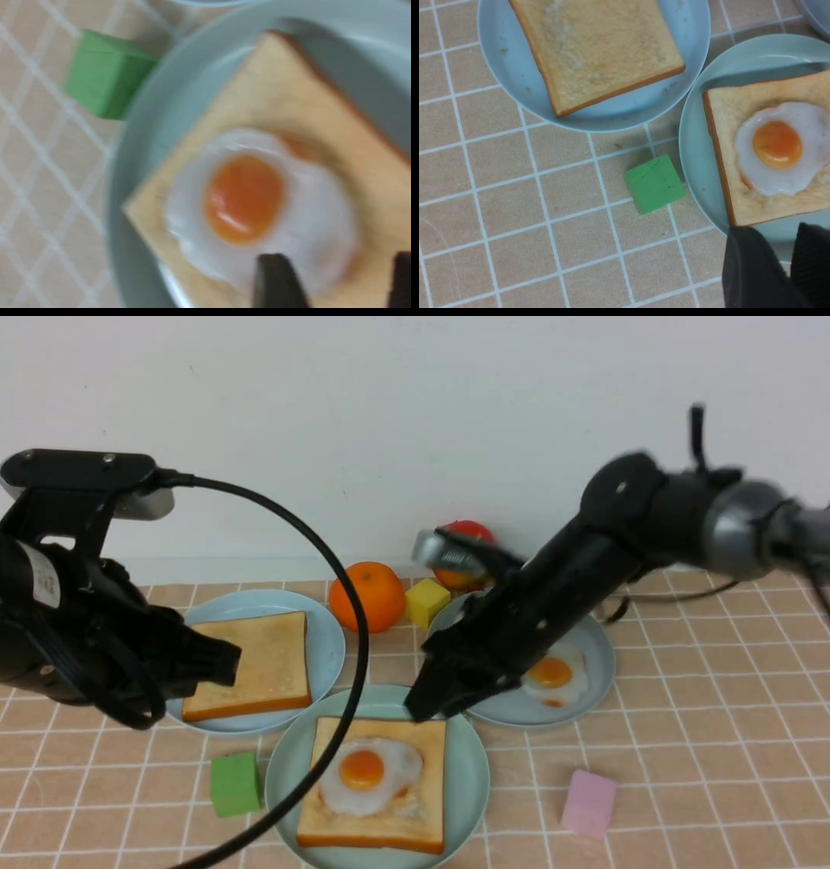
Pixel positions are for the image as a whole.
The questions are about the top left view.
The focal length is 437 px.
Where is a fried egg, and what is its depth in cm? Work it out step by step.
Pixel: (245, 198)
Endpoints: (191, 161), (336, 280)
Apparent size = √((336 - 191)² + (280 - 161)²) = 188 px
True size ≈ 8.0 cm
Depth = focal length · true size / apparent size = 437 · 8.0 / 188 = 18.6 cm
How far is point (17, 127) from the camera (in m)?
0.320
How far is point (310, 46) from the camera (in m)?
0.183
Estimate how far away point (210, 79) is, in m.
0.213
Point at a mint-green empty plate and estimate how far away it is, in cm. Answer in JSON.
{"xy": [116, 201], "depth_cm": 24.0}
